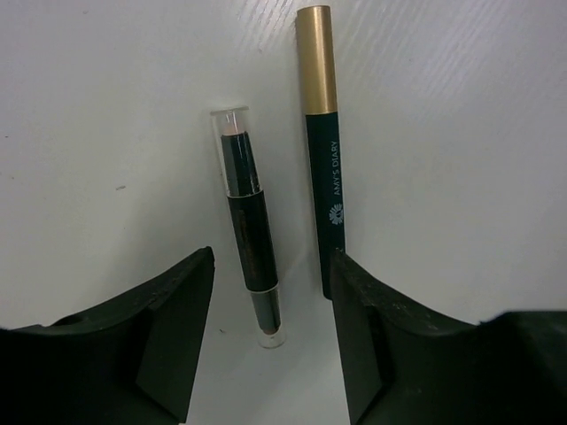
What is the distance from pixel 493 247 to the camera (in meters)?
0.182

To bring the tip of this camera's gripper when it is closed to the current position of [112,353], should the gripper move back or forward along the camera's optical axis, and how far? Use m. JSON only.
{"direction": "back", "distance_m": 0.084}

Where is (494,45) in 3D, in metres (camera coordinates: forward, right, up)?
(0.146, 0.089, 0.071)

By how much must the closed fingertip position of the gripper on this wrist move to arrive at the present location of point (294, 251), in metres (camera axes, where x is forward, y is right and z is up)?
(0.028, 0.011, -0.001)

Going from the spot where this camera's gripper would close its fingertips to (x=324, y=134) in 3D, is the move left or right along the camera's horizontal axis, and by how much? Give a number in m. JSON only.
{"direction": "right", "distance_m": 0.022}

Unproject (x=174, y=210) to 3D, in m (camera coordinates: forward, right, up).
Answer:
(0.166, -0.054, 0.001)

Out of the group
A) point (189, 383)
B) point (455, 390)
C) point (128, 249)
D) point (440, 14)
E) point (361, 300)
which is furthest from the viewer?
point (128, 249)

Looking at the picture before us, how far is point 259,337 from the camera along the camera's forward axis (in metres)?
0.196

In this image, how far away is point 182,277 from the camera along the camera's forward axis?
0.109 meters

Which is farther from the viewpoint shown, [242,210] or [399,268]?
[399,268]

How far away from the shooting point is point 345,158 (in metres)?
0.161

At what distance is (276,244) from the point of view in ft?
0.576

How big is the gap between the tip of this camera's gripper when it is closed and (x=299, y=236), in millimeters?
29

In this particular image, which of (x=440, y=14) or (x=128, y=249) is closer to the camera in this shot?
(x=440, y=14)

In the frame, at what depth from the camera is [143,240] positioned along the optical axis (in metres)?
0.171

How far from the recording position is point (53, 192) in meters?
0.160

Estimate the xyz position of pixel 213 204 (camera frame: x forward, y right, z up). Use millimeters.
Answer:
(166, -35, 4)

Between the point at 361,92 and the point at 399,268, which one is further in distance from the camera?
the point at 399,268

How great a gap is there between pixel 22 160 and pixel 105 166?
0.037 metres

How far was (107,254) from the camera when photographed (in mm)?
173

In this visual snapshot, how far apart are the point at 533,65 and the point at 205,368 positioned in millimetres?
227

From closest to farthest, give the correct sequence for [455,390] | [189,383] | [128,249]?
1. [455,390]
2. [189,383]
3. [128,249]

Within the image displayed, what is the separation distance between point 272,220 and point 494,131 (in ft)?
0.367

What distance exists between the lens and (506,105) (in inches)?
6.13

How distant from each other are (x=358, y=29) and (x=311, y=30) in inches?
0.88

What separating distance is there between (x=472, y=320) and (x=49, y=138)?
23.8 cm

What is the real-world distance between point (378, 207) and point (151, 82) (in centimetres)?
11.8
